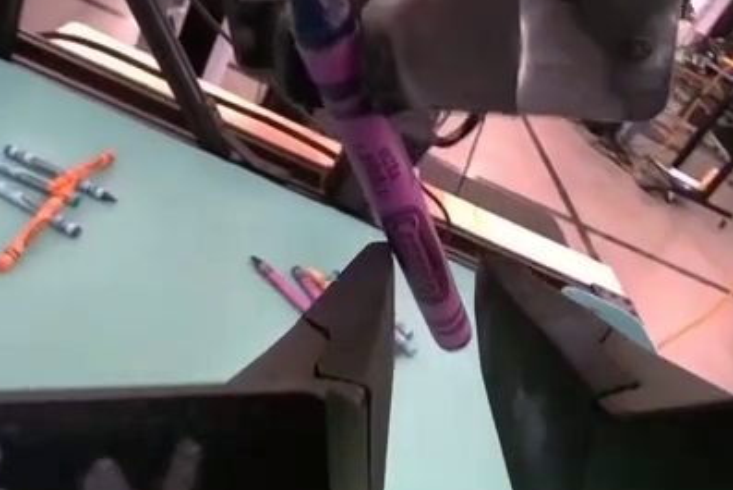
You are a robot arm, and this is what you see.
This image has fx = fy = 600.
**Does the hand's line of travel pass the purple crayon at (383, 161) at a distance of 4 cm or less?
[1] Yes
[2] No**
1

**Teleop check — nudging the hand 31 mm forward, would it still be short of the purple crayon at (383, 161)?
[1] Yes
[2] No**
2

